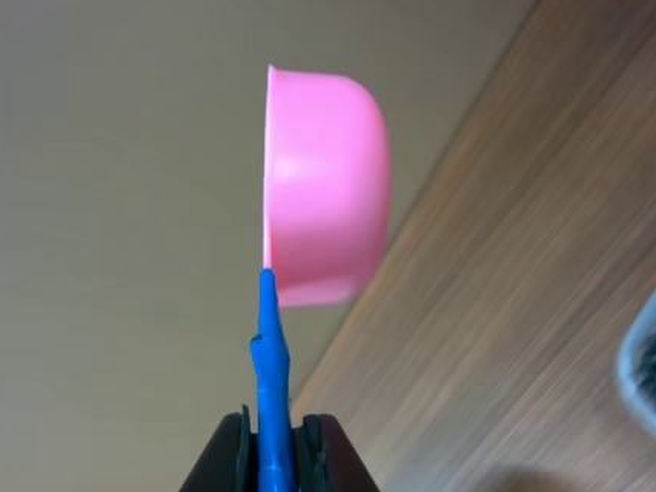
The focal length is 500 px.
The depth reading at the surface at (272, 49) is 0.445 m.
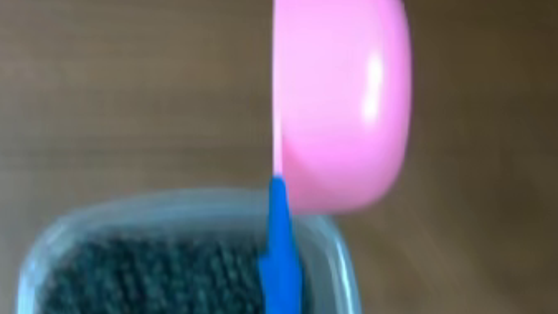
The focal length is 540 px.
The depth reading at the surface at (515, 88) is 0.415 m.
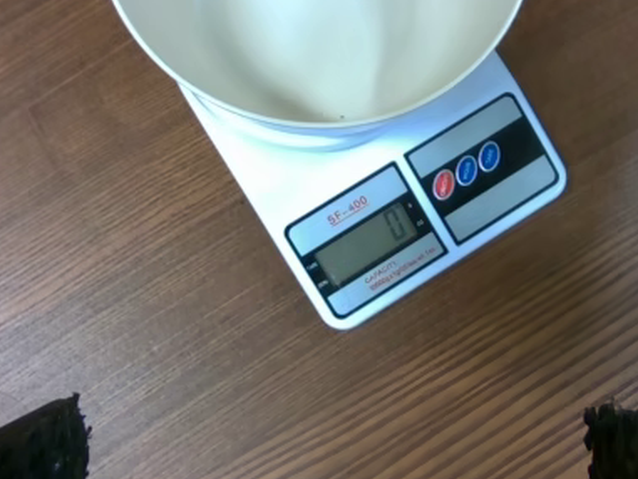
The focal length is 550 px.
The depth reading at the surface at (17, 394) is 0.293 m.
